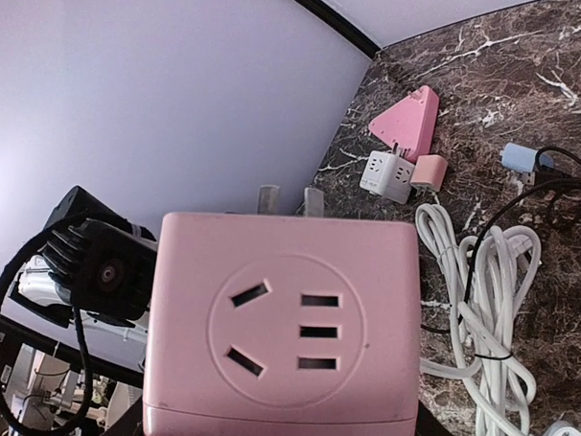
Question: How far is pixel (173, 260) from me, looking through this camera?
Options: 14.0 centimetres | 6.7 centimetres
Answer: 6.7 centimetres

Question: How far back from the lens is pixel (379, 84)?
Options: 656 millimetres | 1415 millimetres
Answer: 656 millimetres

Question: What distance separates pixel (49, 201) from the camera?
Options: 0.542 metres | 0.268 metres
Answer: 0.542 metres

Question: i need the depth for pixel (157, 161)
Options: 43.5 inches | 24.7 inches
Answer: 24.7 inches

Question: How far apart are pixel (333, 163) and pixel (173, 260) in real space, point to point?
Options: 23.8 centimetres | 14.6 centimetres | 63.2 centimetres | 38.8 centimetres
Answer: 63.2 centimetres

